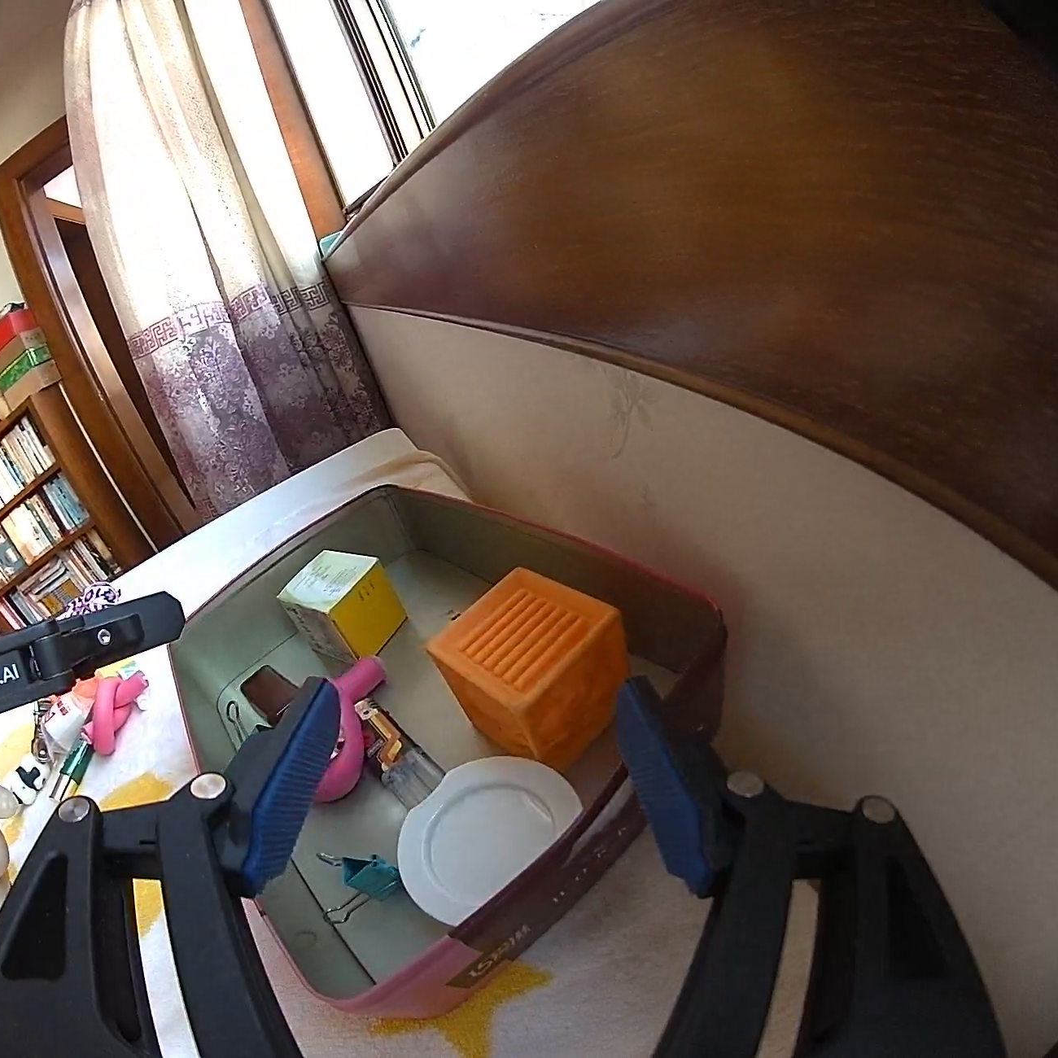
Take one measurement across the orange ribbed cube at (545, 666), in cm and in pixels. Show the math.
Physical span ≈ 7.5 cm
Edges: (484, 593), (602, 734)
Span in pixels = √((602 - 484)² + (734 - 593)²) = 184 px
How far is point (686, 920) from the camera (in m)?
0.122
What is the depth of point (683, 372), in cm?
12.8
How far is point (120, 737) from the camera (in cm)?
29.9
